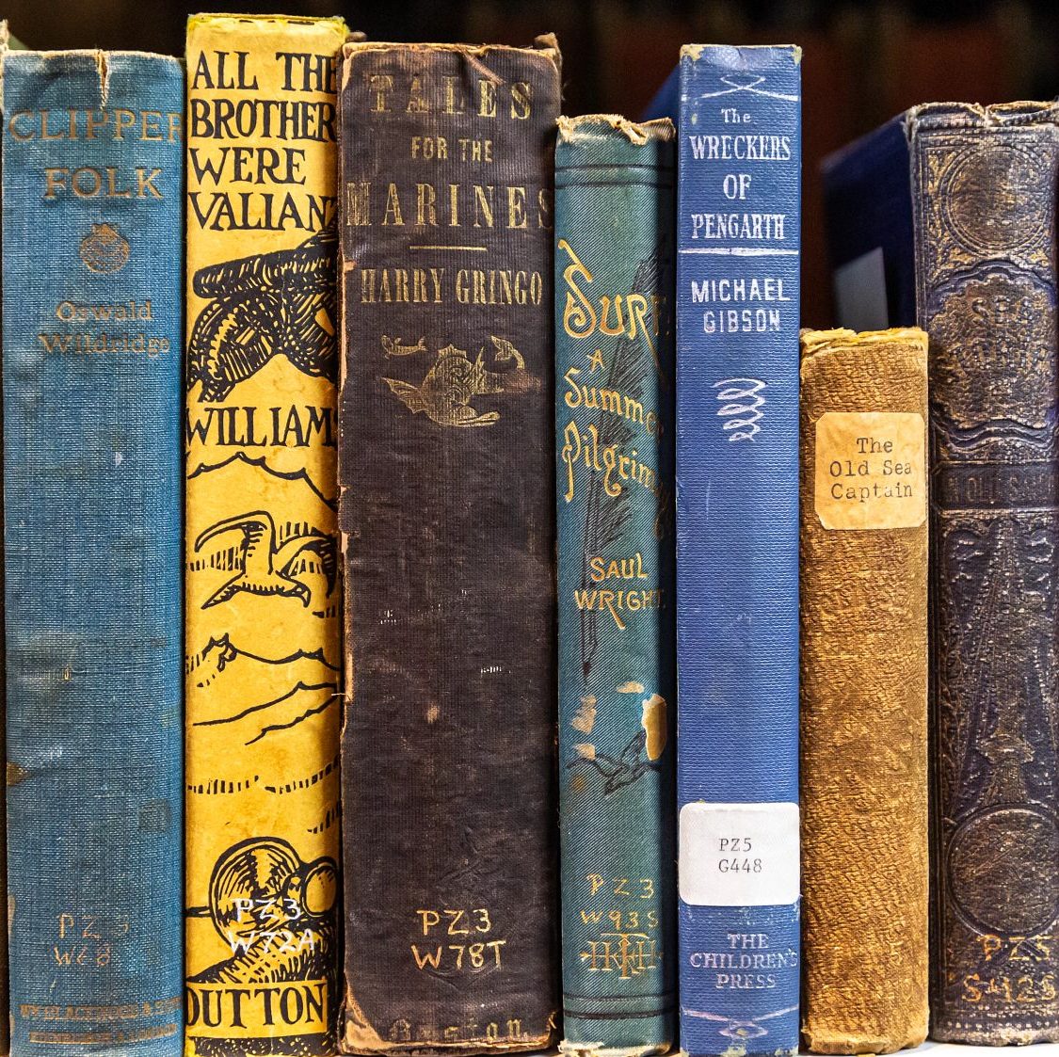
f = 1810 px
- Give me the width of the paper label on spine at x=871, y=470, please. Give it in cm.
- about 2.1 centimetres
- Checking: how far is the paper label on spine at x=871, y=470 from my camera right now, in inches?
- about 13.4 inches
